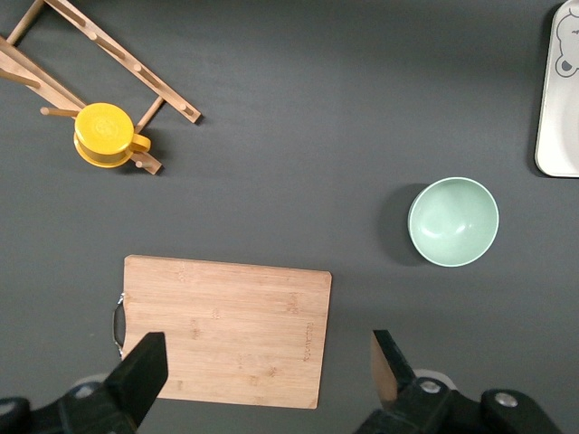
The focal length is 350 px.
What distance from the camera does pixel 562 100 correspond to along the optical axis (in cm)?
54.8

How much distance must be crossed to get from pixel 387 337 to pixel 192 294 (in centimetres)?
47.7

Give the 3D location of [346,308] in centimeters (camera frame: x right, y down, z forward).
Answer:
(9.0, 14.7, 58.7)

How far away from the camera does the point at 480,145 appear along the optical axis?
55.9 centimetres

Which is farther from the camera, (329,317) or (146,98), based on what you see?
(329,317)

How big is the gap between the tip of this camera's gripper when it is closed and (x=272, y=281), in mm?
401

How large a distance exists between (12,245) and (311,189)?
491mm

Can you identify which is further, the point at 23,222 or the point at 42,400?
the point at 42,400

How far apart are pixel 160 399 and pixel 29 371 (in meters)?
0.224

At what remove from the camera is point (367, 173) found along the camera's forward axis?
56.1cm

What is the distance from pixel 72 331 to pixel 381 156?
1.917ft

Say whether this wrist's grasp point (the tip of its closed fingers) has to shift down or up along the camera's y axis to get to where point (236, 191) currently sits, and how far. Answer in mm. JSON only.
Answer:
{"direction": "up", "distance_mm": 109}

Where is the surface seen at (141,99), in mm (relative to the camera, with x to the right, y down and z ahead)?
(-233, -187, 538)

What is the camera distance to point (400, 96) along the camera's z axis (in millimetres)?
547

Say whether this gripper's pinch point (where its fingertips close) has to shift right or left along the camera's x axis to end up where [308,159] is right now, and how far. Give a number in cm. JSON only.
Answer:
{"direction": "right", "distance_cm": 3.5}

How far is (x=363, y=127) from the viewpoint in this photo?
21.72 inches

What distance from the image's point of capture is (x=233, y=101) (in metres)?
0.543

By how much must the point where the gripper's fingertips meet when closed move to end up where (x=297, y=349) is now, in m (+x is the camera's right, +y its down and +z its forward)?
(0.018, 0.151, 0.415)

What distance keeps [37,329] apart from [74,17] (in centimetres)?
48.5

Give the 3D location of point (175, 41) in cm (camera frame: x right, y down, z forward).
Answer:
(-17.8, -27.4, 53.0)

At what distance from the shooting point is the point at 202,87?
0.539m

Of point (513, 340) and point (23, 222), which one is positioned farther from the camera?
point (513, 340)

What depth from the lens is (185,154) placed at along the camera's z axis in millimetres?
550

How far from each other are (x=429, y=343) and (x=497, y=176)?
0.984 feet

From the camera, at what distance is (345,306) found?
586 mm
